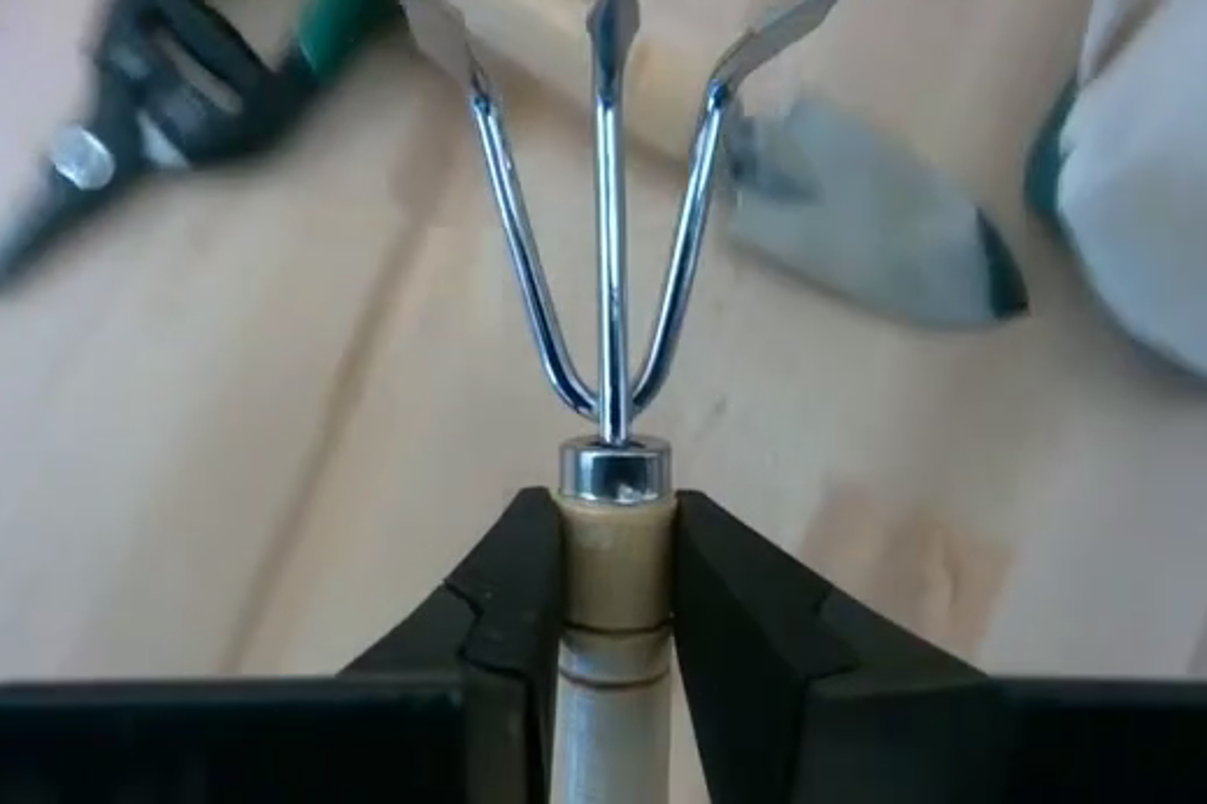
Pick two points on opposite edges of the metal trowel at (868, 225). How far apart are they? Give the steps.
Real size ≈ 3.7 cm
Endpoints: (833, 291), (909, 150)
Size in the image = √((909 - 833)² + (291 - 150)²) = 160 px
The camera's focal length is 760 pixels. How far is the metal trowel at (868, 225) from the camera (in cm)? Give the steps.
Distance from the camera = focal length × real size / size in the image = 760 × 3.7 / 160 = 17.6 cm
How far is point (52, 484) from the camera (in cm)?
15.2
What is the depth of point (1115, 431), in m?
0.163
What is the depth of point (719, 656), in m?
0.077
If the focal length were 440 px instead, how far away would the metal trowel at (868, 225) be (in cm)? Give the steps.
Distance from the camera = focal length × real size / size in the image = 440 × 3.7 / 160 = 10.2 cm
